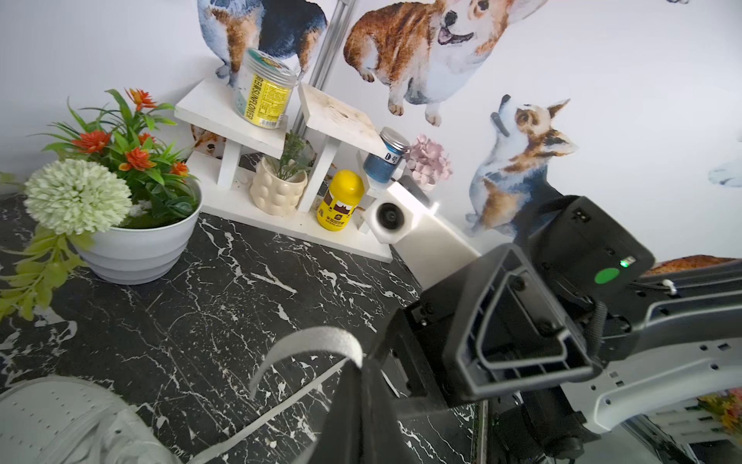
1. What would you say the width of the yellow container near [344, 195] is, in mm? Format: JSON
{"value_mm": 67}
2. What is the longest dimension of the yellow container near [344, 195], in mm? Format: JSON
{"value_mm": 131}
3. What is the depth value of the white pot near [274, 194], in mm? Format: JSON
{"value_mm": 494}
